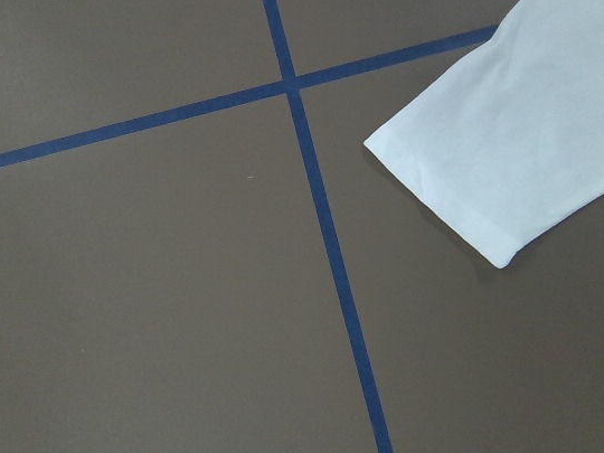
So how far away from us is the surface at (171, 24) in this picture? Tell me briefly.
The distance from the camera to the surface at (171, 24) is 0.387 m.
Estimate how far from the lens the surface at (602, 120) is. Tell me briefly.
Looking through the camera, the surface at (602, 120) is about 0.376 m away.
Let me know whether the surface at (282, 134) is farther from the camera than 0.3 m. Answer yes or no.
yes
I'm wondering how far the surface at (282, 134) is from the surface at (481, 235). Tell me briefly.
distance from the surface at (481, 235) to the surface at (282, 134) is roughly 0.159 m
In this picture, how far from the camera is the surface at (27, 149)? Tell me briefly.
The surface at (27, 149) lies at roughly 0.384 m from the camera.
